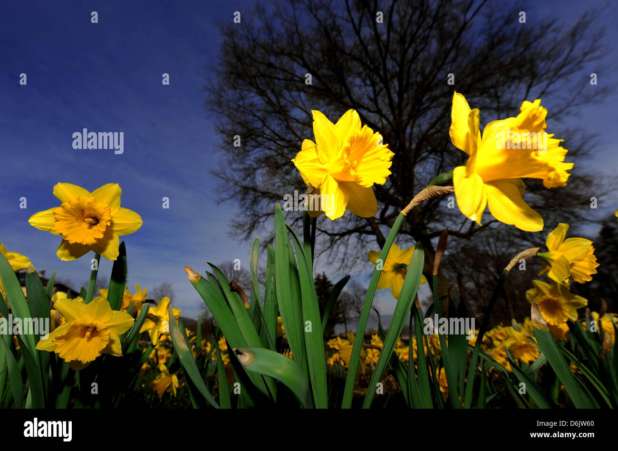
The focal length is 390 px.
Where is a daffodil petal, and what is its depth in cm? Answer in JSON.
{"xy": [459, 122], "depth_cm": 24.5}
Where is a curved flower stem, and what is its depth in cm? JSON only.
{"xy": [372, 285], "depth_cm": 27.5}
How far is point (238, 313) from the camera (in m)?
0.276
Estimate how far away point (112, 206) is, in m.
0.341
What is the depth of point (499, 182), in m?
0.256
